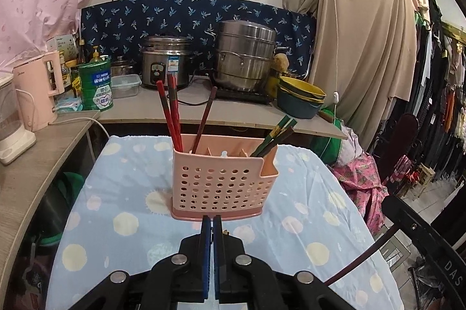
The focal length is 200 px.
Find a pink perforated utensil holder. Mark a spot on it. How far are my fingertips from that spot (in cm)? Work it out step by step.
Where the fingertips would meet: at (211, 220), depth: about 13.1 cm
Pink perforated utensil holder: at (231, 187), depth: about 32.4 cm
Forward = object depth - fingertip depth = 32.4 - 13.1 = 19.3 cm
Right of the fingertips: about 3.3 cm
Down from the fingertips: about -0.4 cm
Total distance = sqrt(forward^2 + right^2 + down^2) = sqrt(19.3^2 + 3.3^2 + (-0.4)^2) = 19.6 cm
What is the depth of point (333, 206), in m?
0.437
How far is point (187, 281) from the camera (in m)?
0.069
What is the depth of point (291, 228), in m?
0.368
